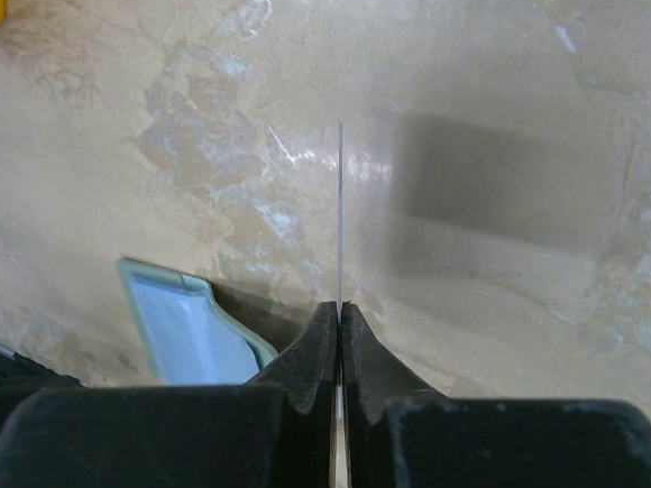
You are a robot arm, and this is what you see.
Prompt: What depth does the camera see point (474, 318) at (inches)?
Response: 7.4 inches.

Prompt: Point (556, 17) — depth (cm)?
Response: 12.8 centimetres.

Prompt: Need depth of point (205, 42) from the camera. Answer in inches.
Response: 7.5 inches.

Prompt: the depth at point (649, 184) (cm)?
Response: 13.4 centimetres.

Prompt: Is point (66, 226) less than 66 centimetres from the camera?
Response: Yes.

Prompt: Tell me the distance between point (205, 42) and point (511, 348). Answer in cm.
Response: 18.5 centimetres.

